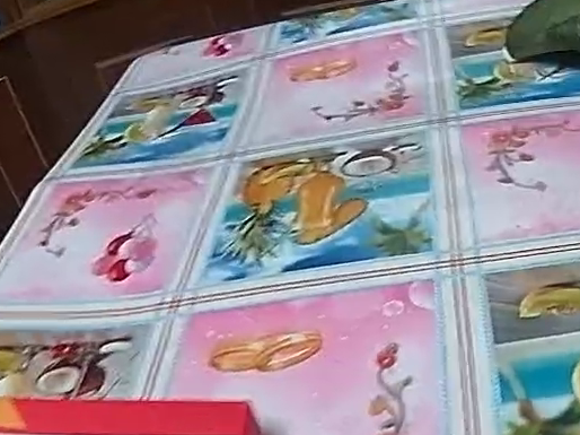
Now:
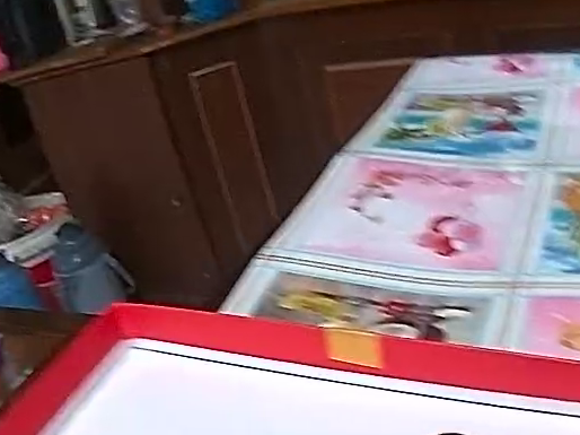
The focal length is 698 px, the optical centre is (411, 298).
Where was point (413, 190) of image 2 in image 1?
[99, 211]
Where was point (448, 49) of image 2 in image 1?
[205, 26]
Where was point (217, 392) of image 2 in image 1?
out of view
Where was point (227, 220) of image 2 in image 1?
hidden
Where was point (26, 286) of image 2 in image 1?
out of view
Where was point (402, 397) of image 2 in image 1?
out of view
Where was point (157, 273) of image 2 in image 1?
out of view
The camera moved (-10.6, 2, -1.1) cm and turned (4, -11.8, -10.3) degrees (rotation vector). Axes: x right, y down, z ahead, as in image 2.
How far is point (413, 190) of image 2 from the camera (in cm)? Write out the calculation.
In image 1: (99, 211)
Lens distortion: too large to triangulate
Depth by eye ≈ 47.6 cm
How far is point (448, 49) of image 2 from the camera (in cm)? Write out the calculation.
In image 1: (205, 26)
Lens distortion: too large to triangulate
Depth by eye ≈ 134.6 cm
